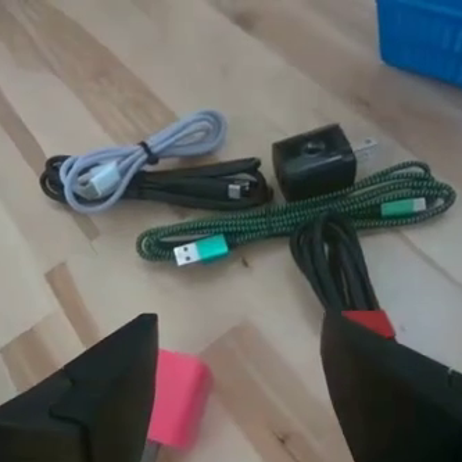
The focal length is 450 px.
Operator: Which way do you tap the pink charger, left or right in this view, to open the gap between it and the black charger plug?
Robot: left
Operator: If things can only be pushed rightward in the camera's view, which of the black charger plug or the pink charger should be pushed to widen the gap between them?
Robot: the black charger plug
Operator: If a loop walks image rows from top to bottom, which of the pink charger or the black charger plug does it hit first?
Robot: the black charger plug
